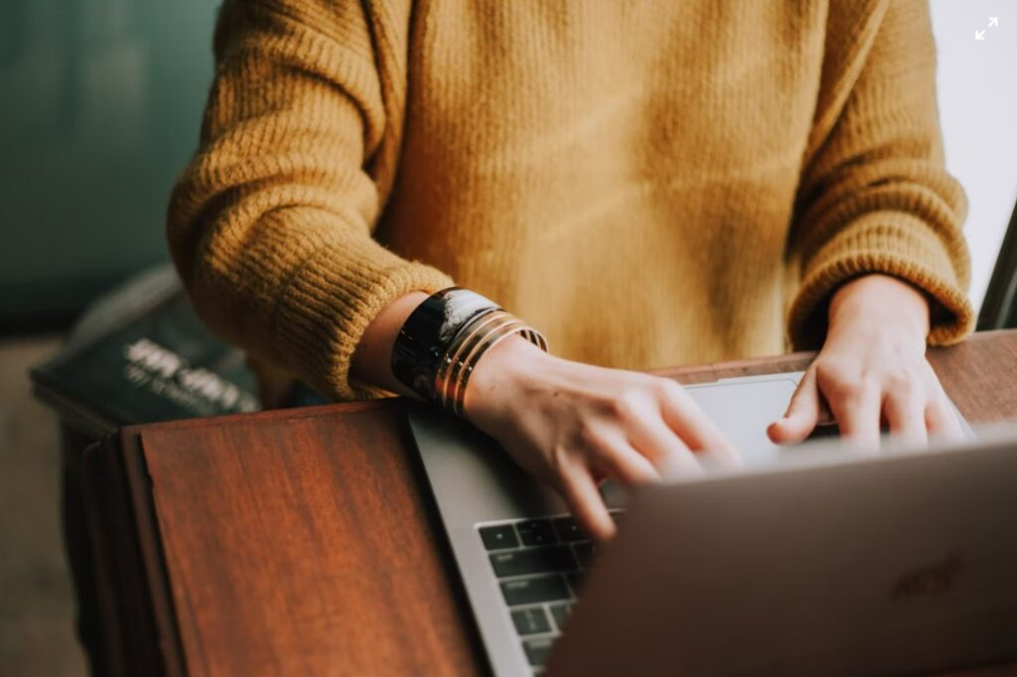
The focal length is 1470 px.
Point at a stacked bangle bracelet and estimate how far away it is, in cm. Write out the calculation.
Position in the image: (453, 343)
Opposite edges: (397, 378), (506, 311)
Span in pixels = √((506 − 397)² + (378 − 311)²) = 128 px
Physical span ≈ 7.1 cm
Depth = focal length × physical span ÷ span in pixels = 1470 × 7.1 ÷ 128 = 81.5 cm
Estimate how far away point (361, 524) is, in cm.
73.9
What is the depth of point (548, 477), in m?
0.76
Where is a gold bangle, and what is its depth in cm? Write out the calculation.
Position in the image: (473, 352)
Opposite edges: (434, 392), (514, 316)
Span in pixels = √((514 − 434)² + (392 − 316)²) = 110 px
Physical span ≈ 6.1 cm
Depth = focal length × physical span ÷ span in pixels = 1470 × 6.1 ÷ 110 = 81.5 cm
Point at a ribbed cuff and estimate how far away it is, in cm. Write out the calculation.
Position in the image: (886, 257)
Opposite edges: (802, 282), (967, 269)
Span in pixels = √((967 − 802)² + (282 − 269)²) = 166 px
Physical span ≈ 10.7 cm
Depth = focal length × physical span ÷ span in pixels = 1470 × 10.7 ÷ 166 = 94.8 cm
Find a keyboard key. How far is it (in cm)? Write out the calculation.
Position in the image: (533, 561)
Opposite edges: (492, 564), (575, 558)
Span in pixels = √((575 − 492)² + (564 − 558)²) = 83 px
Physical span ≈ 4.1 cm
Depth = focal length × physical span ÷ span in pixels = 1470 × 4.1 ÷ 83 = 72.6 cm
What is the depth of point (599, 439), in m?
0.75
